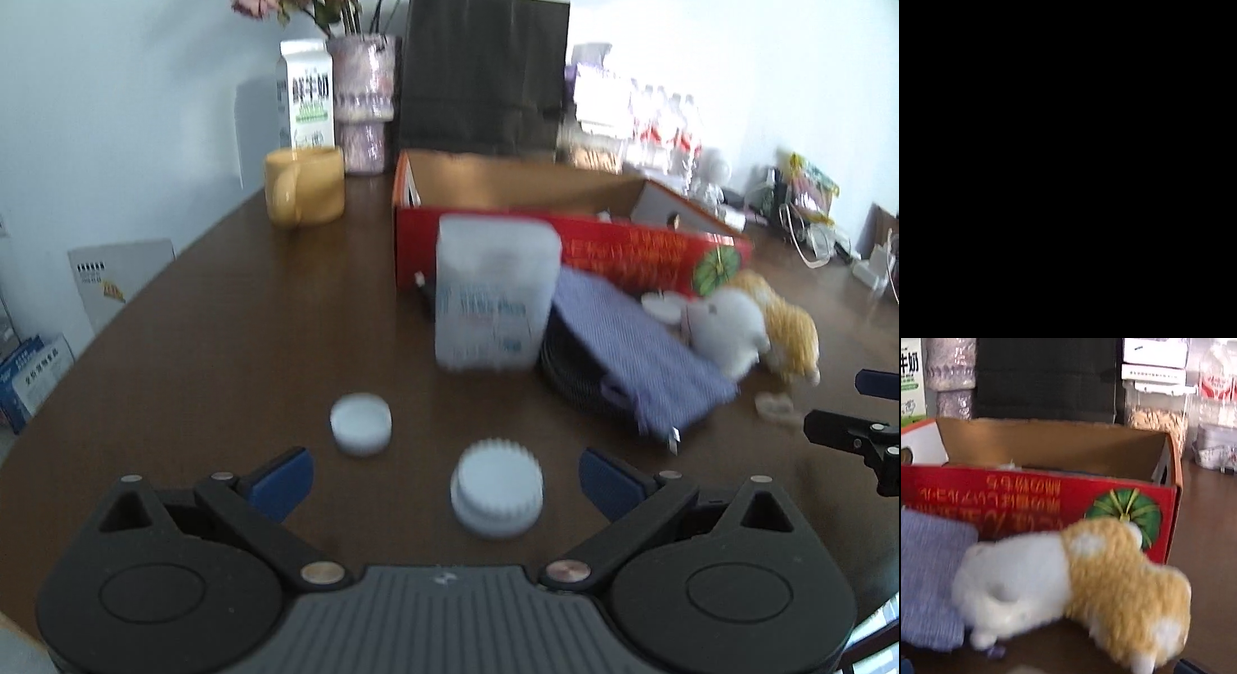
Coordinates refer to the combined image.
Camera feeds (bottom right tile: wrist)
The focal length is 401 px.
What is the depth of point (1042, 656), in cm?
22.9
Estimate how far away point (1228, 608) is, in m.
0.267
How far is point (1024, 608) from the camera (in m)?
0.213
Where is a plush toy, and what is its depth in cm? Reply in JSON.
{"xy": [1076, 587], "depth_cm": 21.7}
